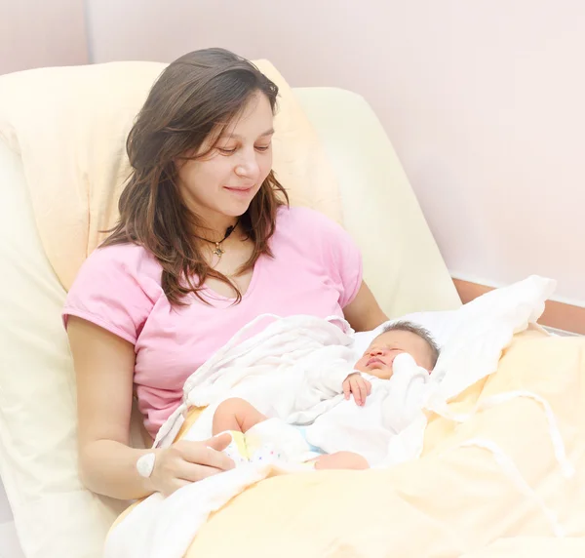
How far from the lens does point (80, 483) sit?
4.09 feet

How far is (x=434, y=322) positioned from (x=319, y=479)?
0.61m

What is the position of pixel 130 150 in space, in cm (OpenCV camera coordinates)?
(-29, -23, 142)

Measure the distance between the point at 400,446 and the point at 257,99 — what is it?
599 millimetres

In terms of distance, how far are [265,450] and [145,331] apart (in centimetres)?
31

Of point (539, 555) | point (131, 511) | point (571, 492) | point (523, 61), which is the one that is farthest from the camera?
point (523, 61)

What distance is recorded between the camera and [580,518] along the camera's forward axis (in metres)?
0.88

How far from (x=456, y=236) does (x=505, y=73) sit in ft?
1.37

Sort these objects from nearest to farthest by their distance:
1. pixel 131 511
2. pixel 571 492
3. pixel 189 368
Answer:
1. pixel 571 492
2. pixel 131 511
3. pixel 189 368

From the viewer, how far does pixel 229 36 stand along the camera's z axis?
2.33m

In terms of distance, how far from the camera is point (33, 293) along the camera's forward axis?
4.52ft

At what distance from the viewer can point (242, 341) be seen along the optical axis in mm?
1303

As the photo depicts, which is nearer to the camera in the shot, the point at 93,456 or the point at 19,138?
the point at 93,456

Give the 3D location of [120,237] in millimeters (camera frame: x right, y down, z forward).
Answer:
(-286, -69, 1335)

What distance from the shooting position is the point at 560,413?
3.24 feet

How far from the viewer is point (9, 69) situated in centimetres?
205

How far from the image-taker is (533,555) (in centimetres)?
77

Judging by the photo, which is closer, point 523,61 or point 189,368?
point 189,368

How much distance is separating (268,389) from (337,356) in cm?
14

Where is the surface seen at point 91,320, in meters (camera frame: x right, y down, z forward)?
(-0.30, 0.06, 1.21)

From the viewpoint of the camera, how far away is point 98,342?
4.02ft

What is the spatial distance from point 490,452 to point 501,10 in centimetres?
117

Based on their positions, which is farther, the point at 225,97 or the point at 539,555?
the point at 225,97
